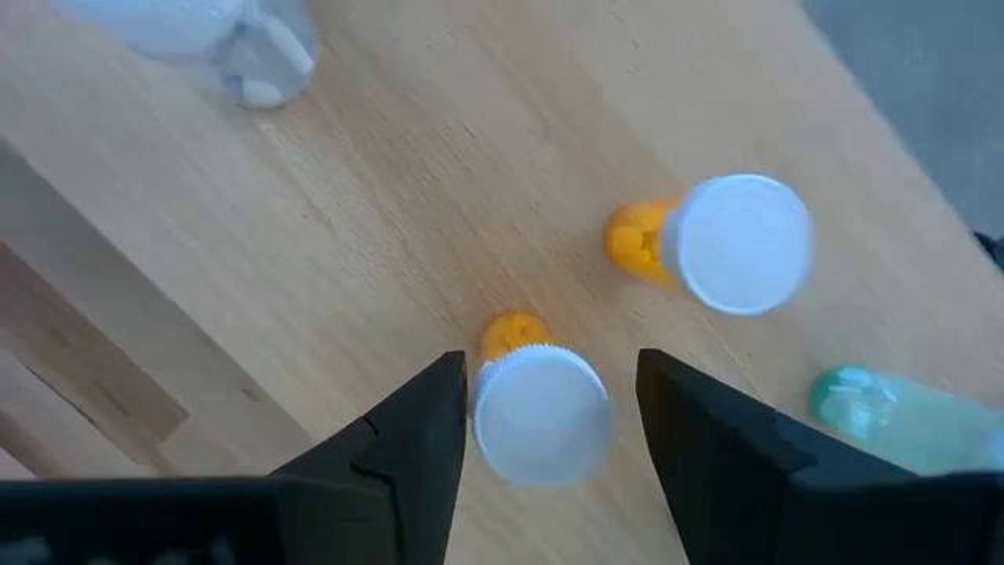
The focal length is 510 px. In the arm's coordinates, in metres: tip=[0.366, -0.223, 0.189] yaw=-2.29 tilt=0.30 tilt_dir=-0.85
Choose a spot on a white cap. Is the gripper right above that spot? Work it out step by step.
White cap: at (542, 411)
Going straight down, the gripper lands at: (558, 370)
Error right in the image: about -0.005 m
Error up in the image: about -0.003 m
Image right, in the arm's axes = (cos(yaw), sin(yaw)) = (cos(-2.29), sin(-2.29)) = (-0.659, -0.752)
Image up, in the arm's axes = (-sin(yaw), cos(yaw)) = (0.752, -0.659)
Move = error right * image right + error up * image up = -0.005 * (-0.659, -0.752) + (-0.003) * (0.752, -0.659) = (0.001, 0.006) m
Goal = tip + move = (0.366, -0.223) + (0.001, 0.006) = (0.367, -0.217) m
Distance to move = sqrt(0.001^2 + 0.006^2) = 0.006 m
Lined up (within 0.02 m)? 0.006 < 0.02, so yes
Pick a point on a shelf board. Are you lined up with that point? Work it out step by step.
Shelf board: at (392, 204)
Going straight down, the gripper lands at: (558, 370)
Error right in the image: about -0.042 m
Error up in the image: about 0.039 m
Image right, in the arm's axes = (cos(yaw), sin(yaw)) = (cos(-2.29), sin(-2.29)) = (-0.659, -0.752)
Image up, in the arm's axes = (-sin(yaw), cos(yaw)) = (0.752, -0.659)
Move = error right * image right + error up * image up = -0.042 * (-0.659, -0.752) + 0.039 * (0.752, -0.659) = (0.057, 0.006) m
Goal = tip + move = (0.366, -0.223) + (0.057, 0.006) = (0.423, -0.217) m
Distance to move = sqrt(0.057^2 + 0.006^2) = 0.057 m
Lined up (within 0.02 m)? 0.057 >= 0.02, so no
